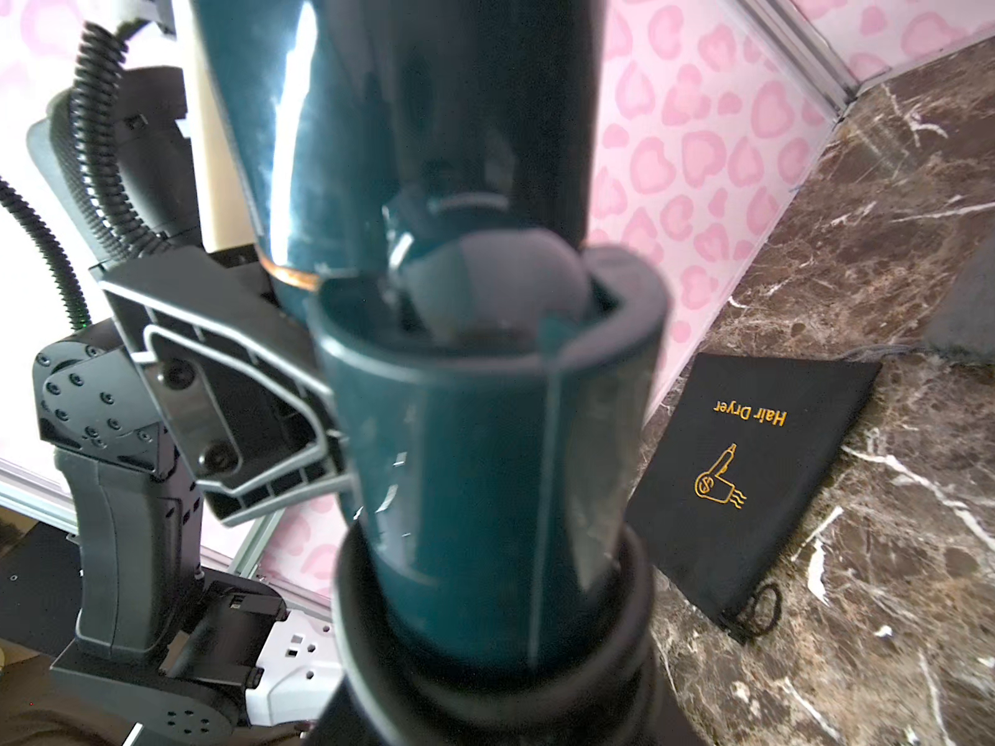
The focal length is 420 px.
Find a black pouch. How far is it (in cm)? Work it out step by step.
Location: (765, 415)
Edge pixels: (688, 598), (786, 359)
Apparent span = sqrt((786 - 688)^2 + (598 - 359)^2) = 258 px
Physical span: about 24.8 cm
Distance = focal length * physical span / apparent span = 420 * 24.8 / 258 = 40.4 cm
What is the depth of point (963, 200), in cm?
37.0
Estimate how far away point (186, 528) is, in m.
0.28
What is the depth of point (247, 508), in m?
0.10
